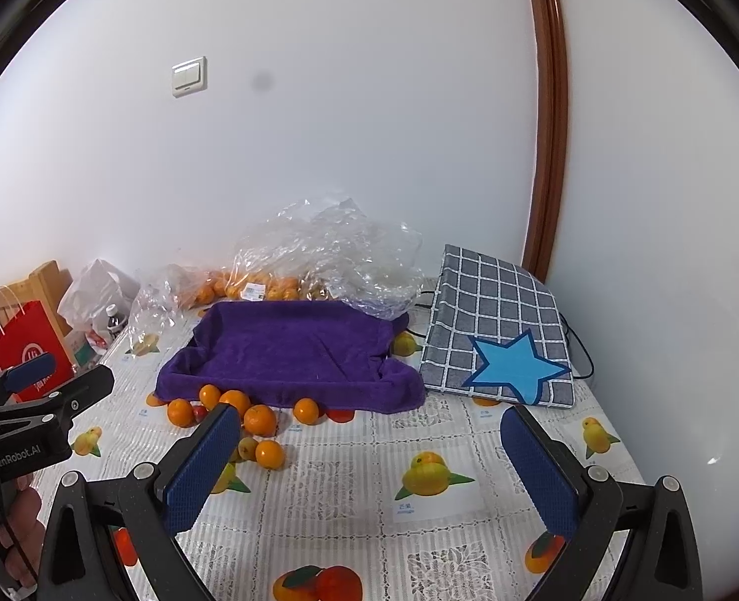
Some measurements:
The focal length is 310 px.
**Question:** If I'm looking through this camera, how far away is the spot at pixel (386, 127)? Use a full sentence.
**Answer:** The spot at pixel (386, 127) is at a depth of 574 millimeters.

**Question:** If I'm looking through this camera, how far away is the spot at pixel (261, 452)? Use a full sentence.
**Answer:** The spot at pixel (261, 452) is at a depth of 295 millimeters.

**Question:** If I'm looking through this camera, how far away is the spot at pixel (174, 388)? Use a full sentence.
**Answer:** The spot at pixel (174, 388) is at a depth of 375 millimeters.

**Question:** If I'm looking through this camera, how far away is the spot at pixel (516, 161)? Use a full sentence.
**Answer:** The spot at pixel (516, 161) is at a depth of 605 millimeters.

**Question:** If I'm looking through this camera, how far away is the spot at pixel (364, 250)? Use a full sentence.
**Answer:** The spot at pixel (364, 250) is at a depth of 569 millimeters.

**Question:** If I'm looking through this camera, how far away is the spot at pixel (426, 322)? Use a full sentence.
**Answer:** The spot at pixel (426, 322) is at a depth of 555 millimeters.

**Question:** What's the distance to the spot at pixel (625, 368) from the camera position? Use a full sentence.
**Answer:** From the viewpoint of this photo, the spot at pixel (625, 368) is 382 millimeters away.

